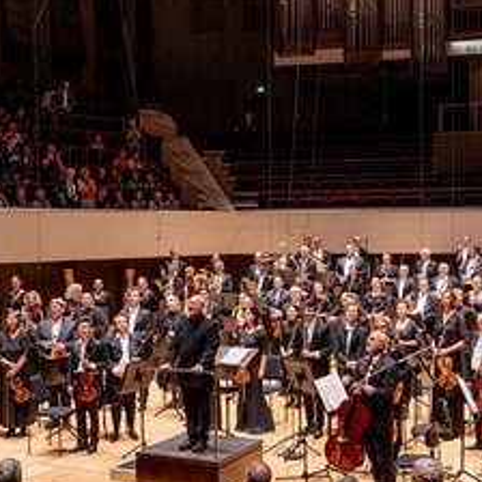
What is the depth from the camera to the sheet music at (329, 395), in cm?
736.3
